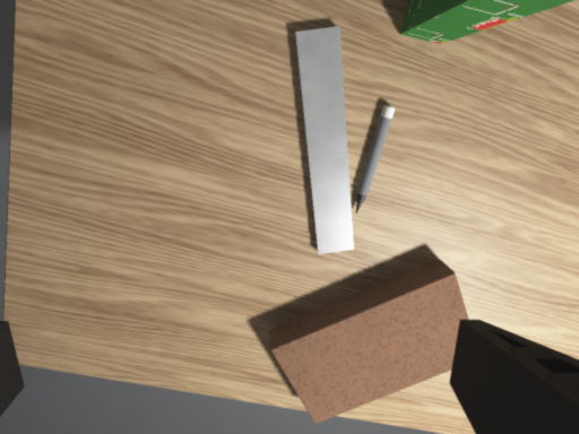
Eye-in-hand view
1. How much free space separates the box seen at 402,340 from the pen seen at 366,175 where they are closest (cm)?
~7.7 cm
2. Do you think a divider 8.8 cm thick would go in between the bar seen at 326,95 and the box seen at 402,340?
No
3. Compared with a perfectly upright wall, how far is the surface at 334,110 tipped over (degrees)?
~90 degrees
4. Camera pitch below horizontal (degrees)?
~70 degrees
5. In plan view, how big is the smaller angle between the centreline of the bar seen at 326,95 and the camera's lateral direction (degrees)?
~83 degrees
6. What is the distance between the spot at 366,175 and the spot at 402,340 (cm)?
~15.5 cm
